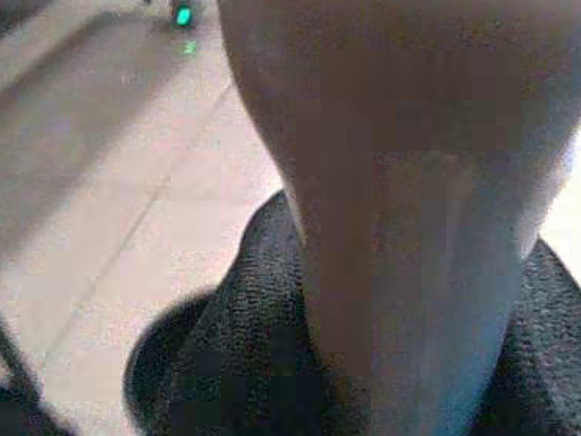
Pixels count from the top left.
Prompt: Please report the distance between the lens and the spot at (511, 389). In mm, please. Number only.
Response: 63

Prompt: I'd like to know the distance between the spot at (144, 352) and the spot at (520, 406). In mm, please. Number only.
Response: 677

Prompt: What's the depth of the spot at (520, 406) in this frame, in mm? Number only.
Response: 61

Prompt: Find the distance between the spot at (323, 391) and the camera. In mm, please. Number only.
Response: 64

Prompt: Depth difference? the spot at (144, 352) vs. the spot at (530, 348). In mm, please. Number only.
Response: 641

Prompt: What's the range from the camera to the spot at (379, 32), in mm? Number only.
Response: 52

